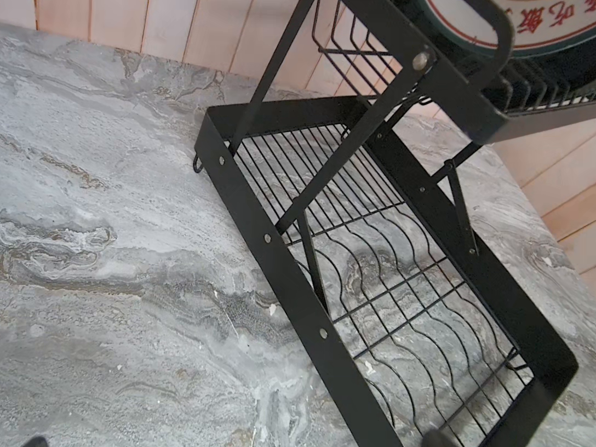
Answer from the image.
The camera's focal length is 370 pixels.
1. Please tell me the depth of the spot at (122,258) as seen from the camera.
326 mm.
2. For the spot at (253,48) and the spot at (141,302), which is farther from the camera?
The spot at (253,48).
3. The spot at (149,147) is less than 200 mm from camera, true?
No.
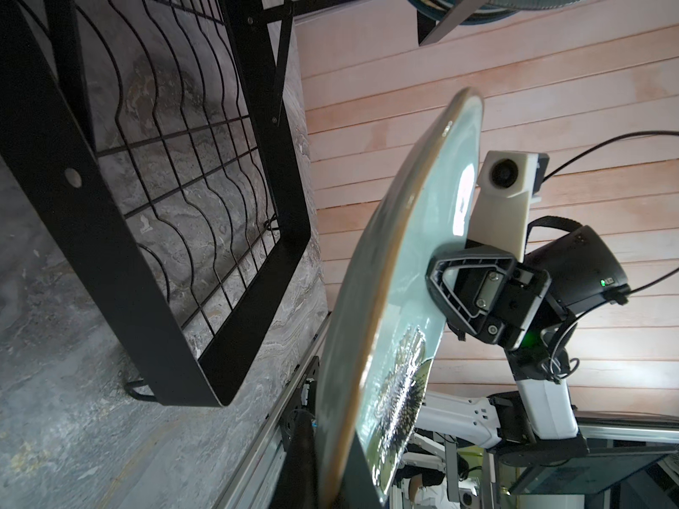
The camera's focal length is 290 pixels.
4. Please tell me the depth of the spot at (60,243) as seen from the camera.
139 mm.
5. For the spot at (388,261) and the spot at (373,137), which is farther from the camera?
The spot at (373,137).
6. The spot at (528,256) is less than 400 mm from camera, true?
Yes.
